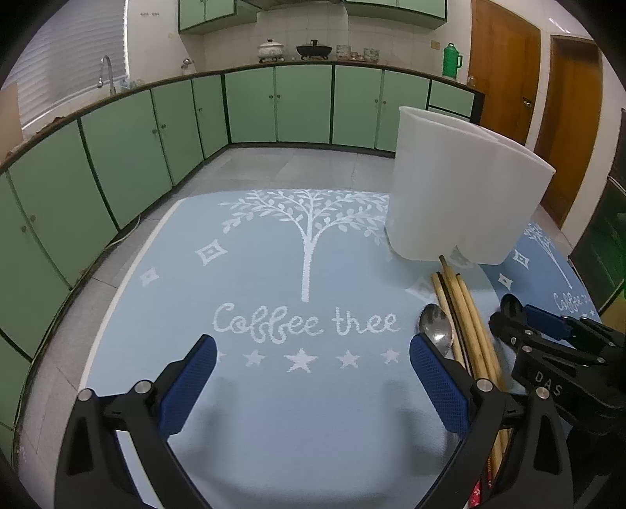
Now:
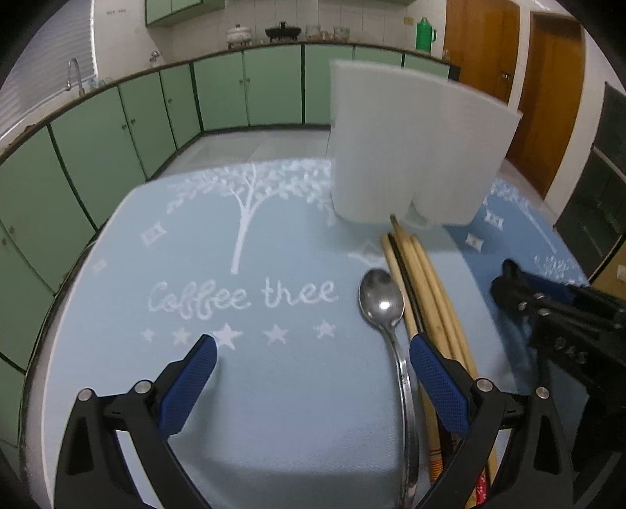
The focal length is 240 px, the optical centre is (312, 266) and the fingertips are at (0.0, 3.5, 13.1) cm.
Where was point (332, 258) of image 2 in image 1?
[392, 292]
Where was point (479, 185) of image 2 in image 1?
[514, 232]
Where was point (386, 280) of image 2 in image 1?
[442, 315]
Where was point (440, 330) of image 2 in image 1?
[481, 358]
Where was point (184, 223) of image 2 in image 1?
[244, 244]
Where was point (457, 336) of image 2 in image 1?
[493, 363]
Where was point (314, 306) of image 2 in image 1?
[380, 335]
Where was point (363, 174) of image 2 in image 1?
[423, 220]
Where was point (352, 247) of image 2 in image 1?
[408, 283]
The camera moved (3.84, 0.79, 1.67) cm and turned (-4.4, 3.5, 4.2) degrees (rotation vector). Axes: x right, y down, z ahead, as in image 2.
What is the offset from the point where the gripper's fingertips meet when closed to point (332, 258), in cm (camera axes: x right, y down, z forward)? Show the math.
Same point in image 1: (392, 292)
Lens distortion: too large to triangulate
Depth by eye ≈ 16.7 cm
Right of the camera = (x - centre x) × depth / focal length = (332 - 312) × 16.7 / 240 = 1.4 cm
Down from the camera = (y - centre y) × depth / focal length = (258 - 266) × 16.7 / 240 = -0.6 cm
Offset = (right, down, depth) - fingertips = (1.4, -0.6, 16.7) - (0.0, 3.5, 13.1) = (1.4, -4.1, 3.6) cm
Between the fingers? no
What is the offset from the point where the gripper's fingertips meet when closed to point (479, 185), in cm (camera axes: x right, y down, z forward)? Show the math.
Same point in image 1: (514, 232)
Lens distortion: too large to triangulate
Depth by eye ≈ 15.9 cm
Right of the camera ≈ 14.1 cm
Down from the camera ≈ -6.8 cm
Offset = (right, down, depth) - fingertips = (14.1, -6.8, 15.9) - (0.0, 3.5, 13.1) = (14.1, -10.3, 2.8) cm
Between the fingers? no
